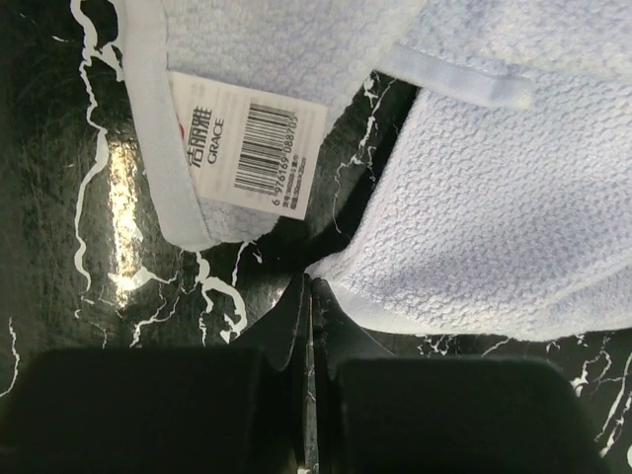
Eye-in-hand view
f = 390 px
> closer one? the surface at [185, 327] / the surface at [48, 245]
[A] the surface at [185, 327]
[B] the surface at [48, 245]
B
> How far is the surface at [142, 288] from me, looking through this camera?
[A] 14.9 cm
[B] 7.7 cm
A
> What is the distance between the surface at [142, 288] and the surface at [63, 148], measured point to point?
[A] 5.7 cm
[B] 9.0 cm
A
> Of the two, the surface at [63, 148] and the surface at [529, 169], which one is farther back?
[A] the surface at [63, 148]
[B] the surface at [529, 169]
B
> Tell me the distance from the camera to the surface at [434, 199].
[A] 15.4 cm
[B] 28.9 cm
A
